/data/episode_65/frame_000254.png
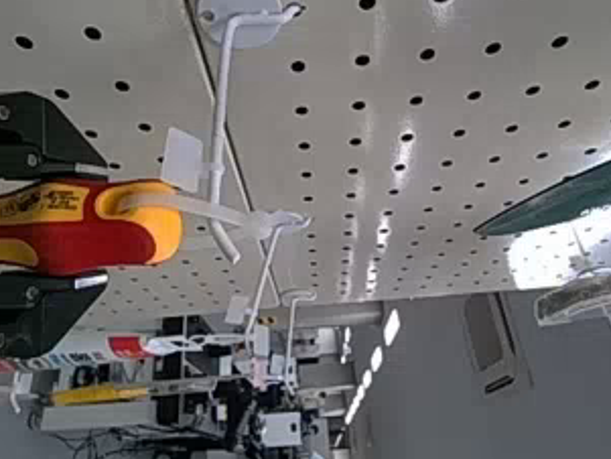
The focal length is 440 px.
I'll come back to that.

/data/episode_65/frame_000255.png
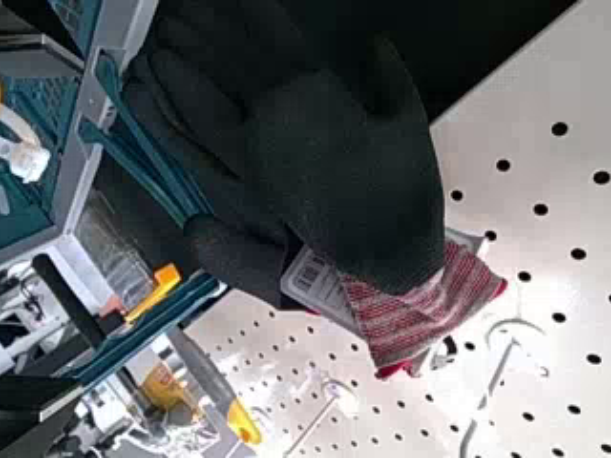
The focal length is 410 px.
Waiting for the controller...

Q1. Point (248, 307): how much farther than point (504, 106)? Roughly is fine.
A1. Roughly 189 millimetres.

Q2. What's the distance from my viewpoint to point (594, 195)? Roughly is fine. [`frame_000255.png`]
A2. I'd estimate 201 millimetres.

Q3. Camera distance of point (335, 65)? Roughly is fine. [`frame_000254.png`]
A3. Maybe 201 millimetres.

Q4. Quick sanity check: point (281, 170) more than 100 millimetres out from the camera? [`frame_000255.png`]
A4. Yes

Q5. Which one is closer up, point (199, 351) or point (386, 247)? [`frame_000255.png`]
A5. Point (386, 247), by the look of it.

